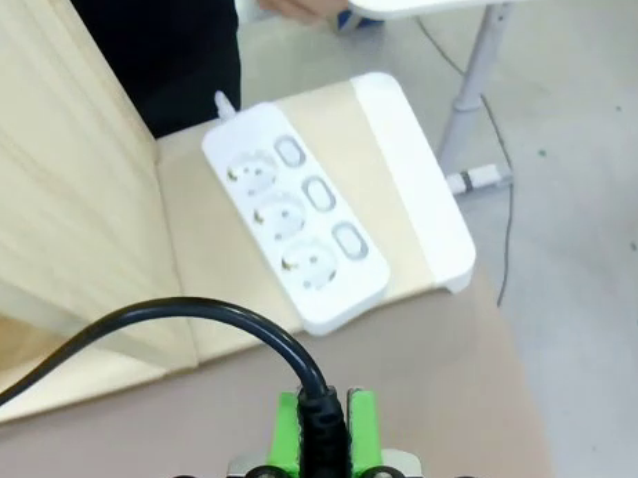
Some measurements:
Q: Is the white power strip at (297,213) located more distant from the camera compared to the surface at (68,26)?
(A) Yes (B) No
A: (A)
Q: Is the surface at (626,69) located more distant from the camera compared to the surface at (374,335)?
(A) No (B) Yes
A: (B)
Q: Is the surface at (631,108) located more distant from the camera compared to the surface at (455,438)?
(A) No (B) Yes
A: (B)
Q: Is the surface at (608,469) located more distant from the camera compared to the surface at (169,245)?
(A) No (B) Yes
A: (B)
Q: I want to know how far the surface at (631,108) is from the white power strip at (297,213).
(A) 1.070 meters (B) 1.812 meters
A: (B)
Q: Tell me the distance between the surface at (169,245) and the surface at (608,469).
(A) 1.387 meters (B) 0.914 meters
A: (A)
